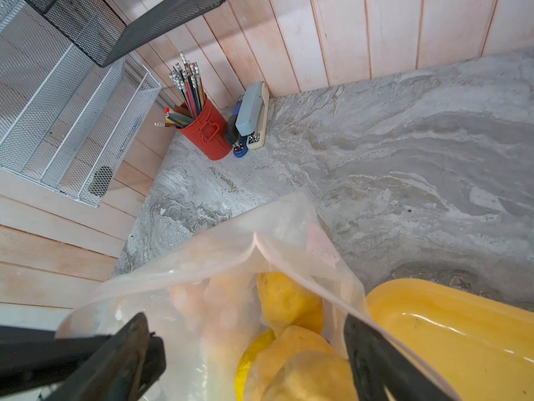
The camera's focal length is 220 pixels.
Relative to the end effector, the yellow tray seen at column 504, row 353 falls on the right.
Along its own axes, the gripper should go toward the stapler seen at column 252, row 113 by 0.6 cm right and 2.5 cm up.
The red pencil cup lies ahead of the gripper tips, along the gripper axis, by 43.0 cm.
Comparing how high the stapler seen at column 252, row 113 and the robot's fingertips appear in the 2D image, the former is higher.
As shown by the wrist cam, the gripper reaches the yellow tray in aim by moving down.
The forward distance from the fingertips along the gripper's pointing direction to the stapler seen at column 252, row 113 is 43.6 cm.
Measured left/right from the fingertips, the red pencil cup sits 9.9 cm left.
